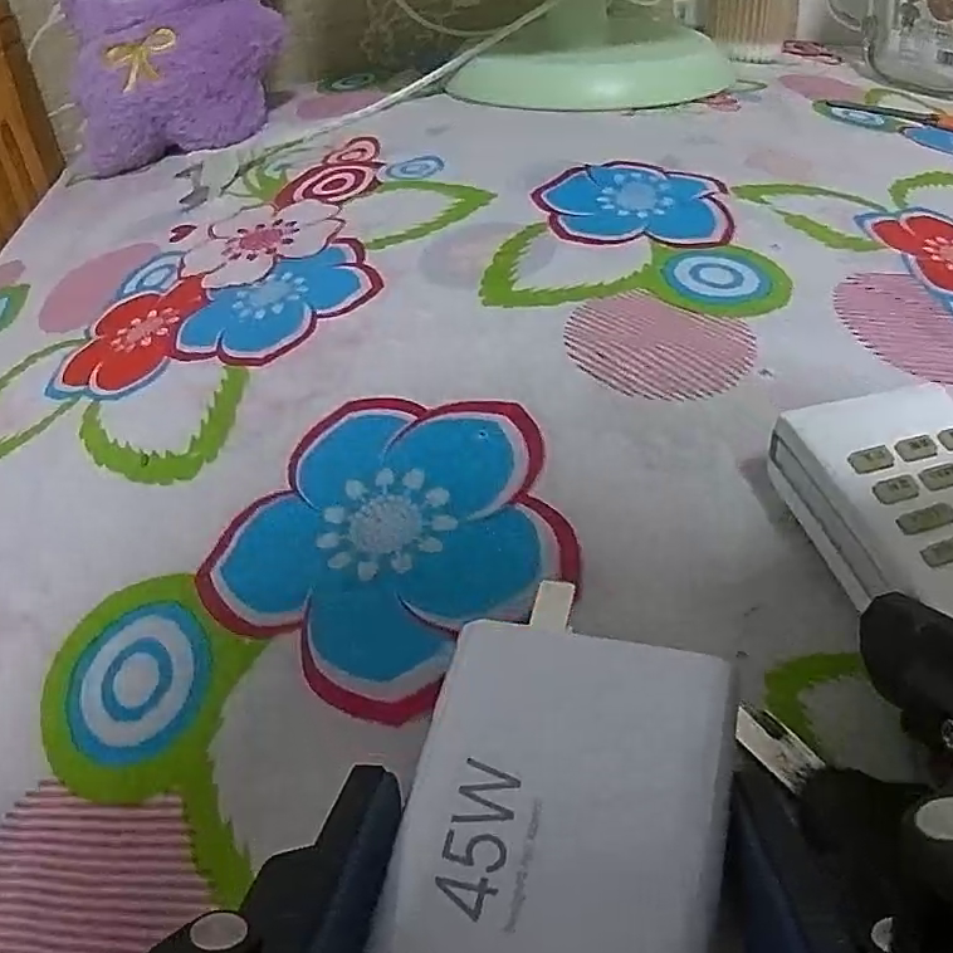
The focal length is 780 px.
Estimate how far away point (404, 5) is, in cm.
40.2
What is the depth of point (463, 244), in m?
0.252
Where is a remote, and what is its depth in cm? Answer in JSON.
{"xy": [909, 503], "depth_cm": 13.6}
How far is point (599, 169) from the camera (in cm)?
28.8
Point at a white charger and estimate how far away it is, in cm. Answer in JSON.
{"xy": [560, 844], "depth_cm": 9.9}
